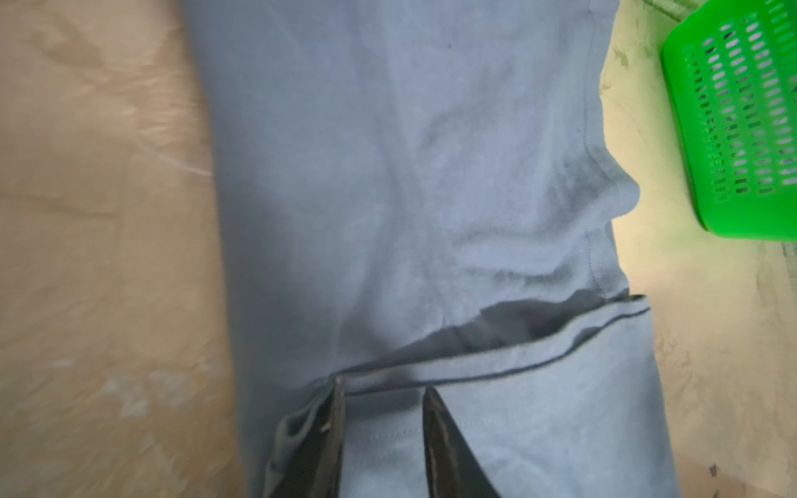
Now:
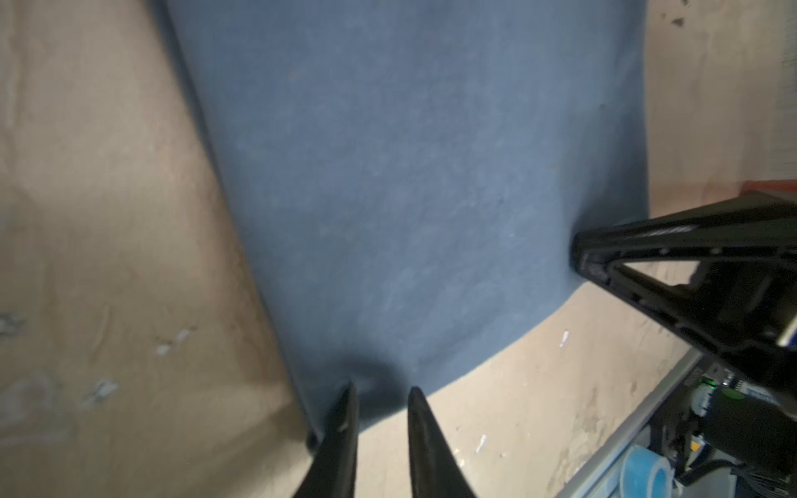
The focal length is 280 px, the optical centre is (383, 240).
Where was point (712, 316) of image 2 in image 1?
out of view
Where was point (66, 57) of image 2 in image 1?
out of view
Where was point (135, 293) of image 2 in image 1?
out of view
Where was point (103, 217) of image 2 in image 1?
out of view
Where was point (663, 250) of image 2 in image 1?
moved
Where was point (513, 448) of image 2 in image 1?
out of view
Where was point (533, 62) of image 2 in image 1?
out of view
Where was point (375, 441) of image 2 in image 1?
out of view
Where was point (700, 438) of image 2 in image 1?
out of view
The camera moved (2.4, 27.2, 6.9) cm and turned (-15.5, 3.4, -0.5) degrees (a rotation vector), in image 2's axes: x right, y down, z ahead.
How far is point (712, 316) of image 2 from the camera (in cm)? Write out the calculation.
In image 1: out of view, so can't triangulate
Depth by eye ≈ 12.9 cm
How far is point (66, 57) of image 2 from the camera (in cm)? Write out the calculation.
In image 1: out of view, so can't triangulate
Depth by eye ≈ 6.1 cm
